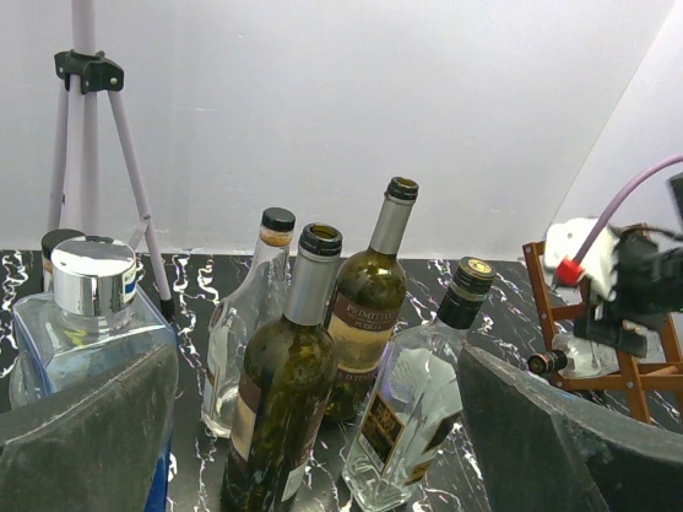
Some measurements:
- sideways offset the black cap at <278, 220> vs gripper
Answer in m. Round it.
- left 0.04 meters
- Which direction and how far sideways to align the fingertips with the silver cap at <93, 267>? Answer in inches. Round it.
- left 4 inches
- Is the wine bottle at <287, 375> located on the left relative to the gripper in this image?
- yes
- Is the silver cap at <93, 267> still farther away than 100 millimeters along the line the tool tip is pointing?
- no
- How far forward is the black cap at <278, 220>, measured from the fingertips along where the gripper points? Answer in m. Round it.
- 0.23 meters
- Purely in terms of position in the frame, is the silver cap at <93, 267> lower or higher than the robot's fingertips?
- higher
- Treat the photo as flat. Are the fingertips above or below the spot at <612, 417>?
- above
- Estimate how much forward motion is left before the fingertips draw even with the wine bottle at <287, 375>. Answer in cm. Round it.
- 10 centimeters
